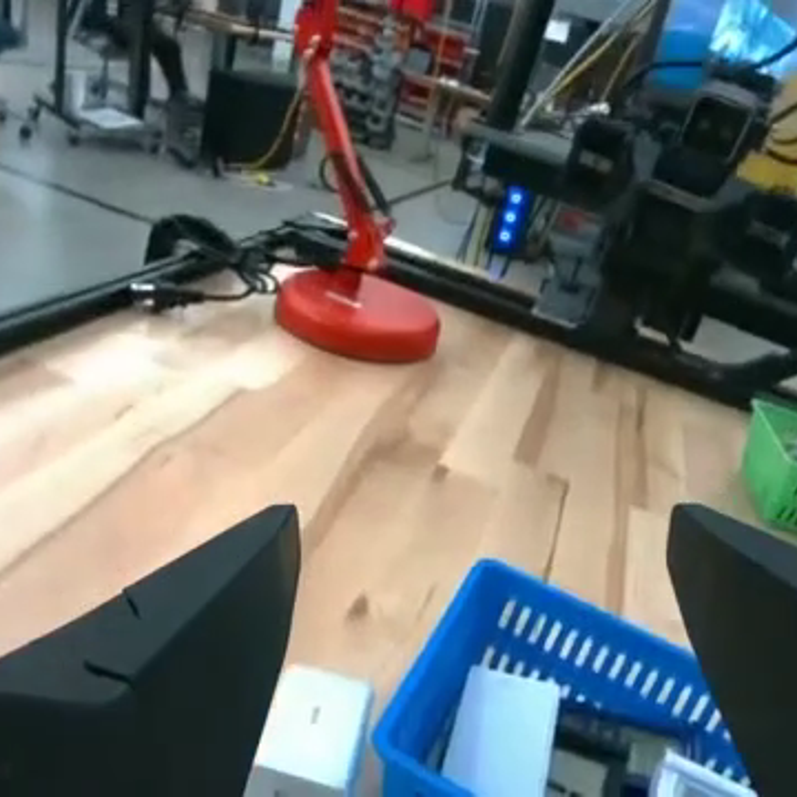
Input: Should a rope on the blue tray @ column 523, row 629 be pulled rightwards to centre it in the frame?
Options: yes | no
Output: no
Input: If you read the photo like a line of English text, does the blue tray @ column 523, row 629 come before or after the middle?
Options: after | before
Output: after
